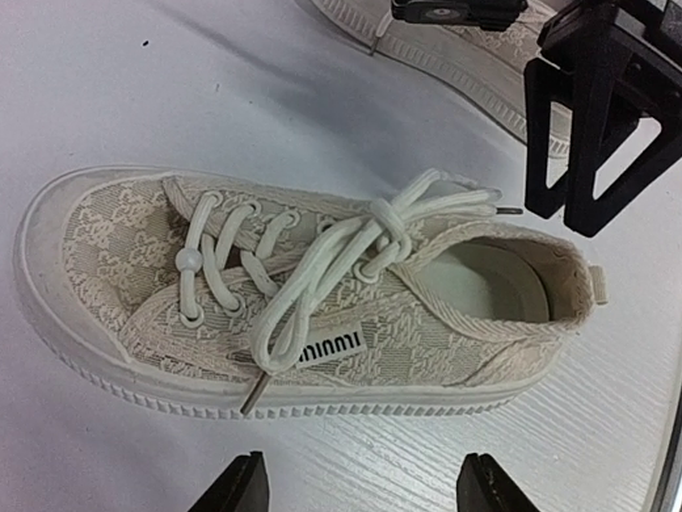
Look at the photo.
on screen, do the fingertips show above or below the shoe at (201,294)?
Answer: below
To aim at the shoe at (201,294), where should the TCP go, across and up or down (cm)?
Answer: 5.9 cm left / 0.8 cm up
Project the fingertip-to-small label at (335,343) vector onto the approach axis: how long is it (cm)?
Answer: approximately 5.4 cm
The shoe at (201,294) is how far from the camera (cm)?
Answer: approximately 14.8 cm
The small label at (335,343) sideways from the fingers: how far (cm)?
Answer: 1.2 cm left
